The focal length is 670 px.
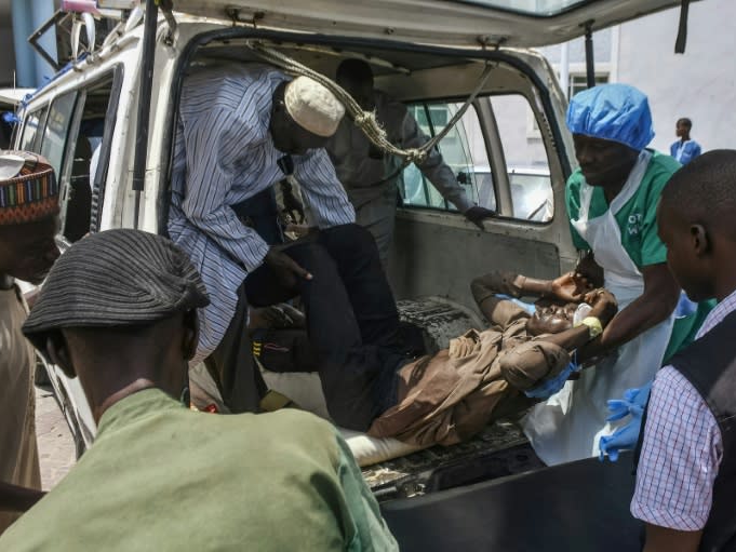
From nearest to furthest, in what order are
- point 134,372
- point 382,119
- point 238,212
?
point 134,372 < point 238,212 < point 382,119

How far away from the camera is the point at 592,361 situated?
255 cm

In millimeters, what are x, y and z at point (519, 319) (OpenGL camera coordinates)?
(625, -179, -2758)

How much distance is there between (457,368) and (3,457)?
1474mm

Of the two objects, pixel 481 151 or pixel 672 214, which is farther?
pixel 481 151

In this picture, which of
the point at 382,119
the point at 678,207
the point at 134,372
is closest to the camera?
the point at 134,372

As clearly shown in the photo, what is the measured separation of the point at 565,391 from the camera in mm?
2746

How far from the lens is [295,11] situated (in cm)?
243

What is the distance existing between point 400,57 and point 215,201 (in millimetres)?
2023

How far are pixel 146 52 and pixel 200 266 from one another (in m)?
0.75

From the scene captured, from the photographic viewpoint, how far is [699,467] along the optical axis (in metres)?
1.17

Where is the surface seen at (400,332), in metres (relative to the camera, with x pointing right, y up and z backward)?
(0.15, -0.26, -3.10)

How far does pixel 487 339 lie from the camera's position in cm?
258

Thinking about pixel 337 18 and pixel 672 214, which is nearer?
pixel 672 214

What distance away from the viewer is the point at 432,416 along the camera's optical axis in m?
2.37

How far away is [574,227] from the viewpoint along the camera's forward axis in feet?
8.87

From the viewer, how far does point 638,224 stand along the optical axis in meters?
2.33

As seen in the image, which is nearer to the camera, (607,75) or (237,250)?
(237,250)

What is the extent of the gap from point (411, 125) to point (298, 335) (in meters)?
2.12

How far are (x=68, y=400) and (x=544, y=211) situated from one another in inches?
115

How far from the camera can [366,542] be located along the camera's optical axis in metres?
0.93

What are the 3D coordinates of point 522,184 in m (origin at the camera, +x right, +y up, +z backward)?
(1.18, 0.70, -5.12)

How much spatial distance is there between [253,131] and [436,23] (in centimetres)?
91
